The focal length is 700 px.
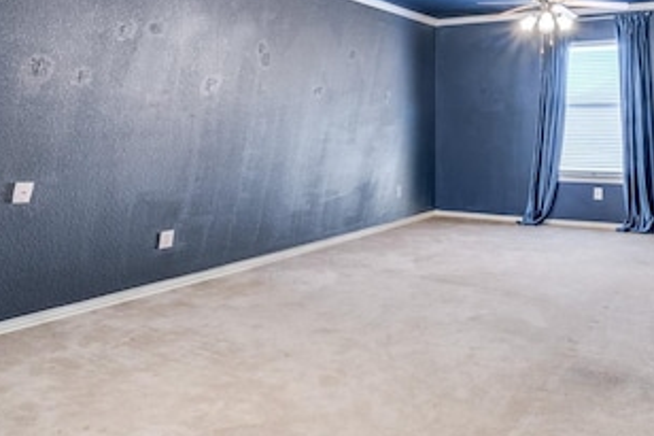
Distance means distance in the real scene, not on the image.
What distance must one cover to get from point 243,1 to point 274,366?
307 cm

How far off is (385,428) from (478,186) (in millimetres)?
6152

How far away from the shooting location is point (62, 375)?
316 centimetres

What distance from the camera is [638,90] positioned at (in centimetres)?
744

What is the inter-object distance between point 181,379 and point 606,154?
6.13 meters

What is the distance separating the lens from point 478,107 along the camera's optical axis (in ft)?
27.6

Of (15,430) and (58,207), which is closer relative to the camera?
(15,430)

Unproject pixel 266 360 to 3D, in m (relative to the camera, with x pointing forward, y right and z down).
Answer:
(3.40, -0.29, 0.66)

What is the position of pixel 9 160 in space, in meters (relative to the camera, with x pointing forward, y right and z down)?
(3.72, -1.72, -0.31)

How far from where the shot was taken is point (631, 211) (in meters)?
7.60

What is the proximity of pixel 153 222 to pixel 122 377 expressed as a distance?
169cm

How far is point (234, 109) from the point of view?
207 inches

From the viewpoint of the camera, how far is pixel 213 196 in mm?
5154

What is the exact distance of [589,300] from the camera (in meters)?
4.63

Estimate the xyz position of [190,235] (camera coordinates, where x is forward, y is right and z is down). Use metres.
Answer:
(4.98, -0.97, 0.11)

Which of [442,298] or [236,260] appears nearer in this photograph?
[442,298]

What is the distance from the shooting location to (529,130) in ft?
26.7

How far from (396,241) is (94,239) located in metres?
3.35

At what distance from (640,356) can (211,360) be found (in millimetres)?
2060

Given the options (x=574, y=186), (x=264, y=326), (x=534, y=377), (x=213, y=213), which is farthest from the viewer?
(x=574, y=186)

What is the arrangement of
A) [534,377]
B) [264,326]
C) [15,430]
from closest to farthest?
[15,430] → [534,377] → [264,326]

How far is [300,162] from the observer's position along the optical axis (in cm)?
611
